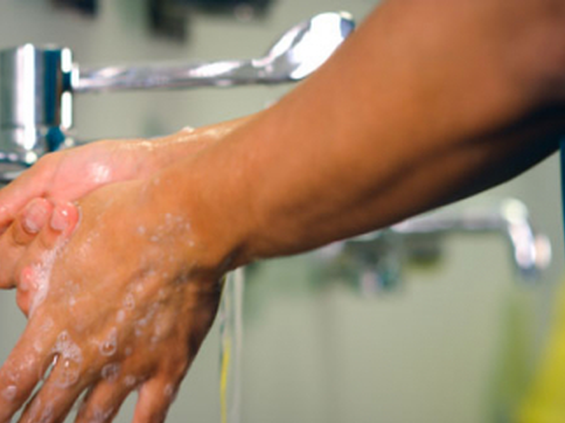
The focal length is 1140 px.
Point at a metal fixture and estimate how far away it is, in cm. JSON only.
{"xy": [20, 133], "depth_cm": 63.4}
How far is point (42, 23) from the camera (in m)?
0.74
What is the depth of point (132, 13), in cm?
82.3
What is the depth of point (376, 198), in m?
0.48
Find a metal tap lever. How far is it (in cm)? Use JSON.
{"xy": [231, 72], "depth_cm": 60.8}
